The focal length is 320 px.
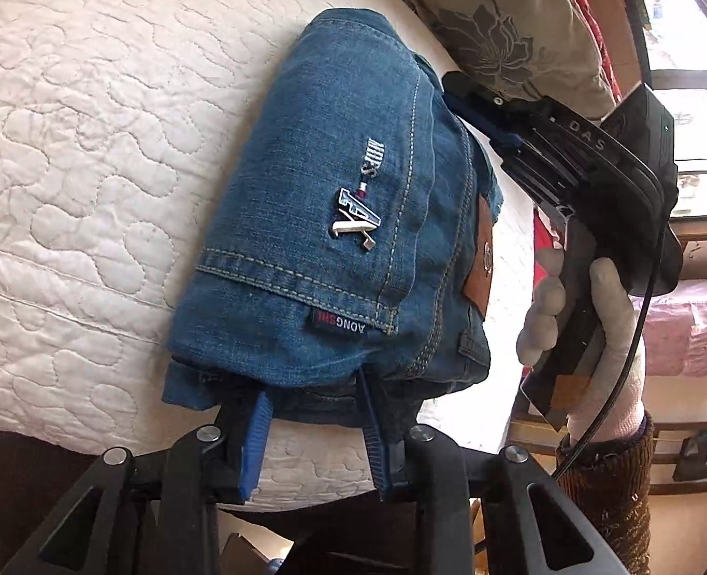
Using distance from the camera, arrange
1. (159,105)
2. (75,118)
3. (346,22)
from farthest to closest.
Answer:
1. (346,22)
2. (159,105)
3. (75,118)

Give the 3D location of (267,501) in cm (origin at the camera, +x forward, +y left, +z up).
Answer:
(16.1, 5.0, -13.3)

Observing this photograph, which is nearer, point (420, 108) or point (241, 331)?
point (241, 331)

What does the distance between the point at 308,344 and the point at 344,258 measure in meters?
0.030

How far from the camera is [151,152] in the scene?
0.306 ft

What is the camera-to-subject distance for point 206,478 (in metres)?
0.059

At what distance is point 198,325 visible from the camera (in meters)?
0.089

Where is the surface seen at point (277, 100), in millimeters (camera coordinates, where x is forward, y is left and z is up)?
(108, 28, 74)

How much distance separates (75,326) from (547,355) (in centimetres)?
22.4

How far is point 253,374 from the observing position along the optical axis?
91 millimetres

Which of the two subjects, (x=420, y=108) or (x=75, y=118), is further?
(x=420, y=108)

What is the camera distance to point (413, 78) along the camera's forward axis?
0.137 meters

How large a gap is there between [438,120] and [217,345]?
155 millimetres

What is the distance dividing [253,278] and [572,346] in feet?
0.563

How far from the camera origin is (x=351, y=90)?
0.113 m

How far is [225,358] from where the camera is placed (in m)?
0.088

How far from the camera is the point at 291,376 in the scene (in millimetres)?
95

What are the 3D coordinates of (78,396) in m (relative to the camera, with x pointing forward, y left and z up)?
(0.081, 0.102, -0.041)

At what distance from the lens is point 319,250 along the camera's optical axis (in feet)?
0.328

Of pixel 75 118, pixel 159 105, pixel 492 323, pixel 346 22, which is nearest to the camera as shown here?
pixel 75 118

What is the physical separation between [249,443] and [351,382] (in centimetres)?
5.0

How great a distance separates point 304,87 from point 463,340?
5.54 inches
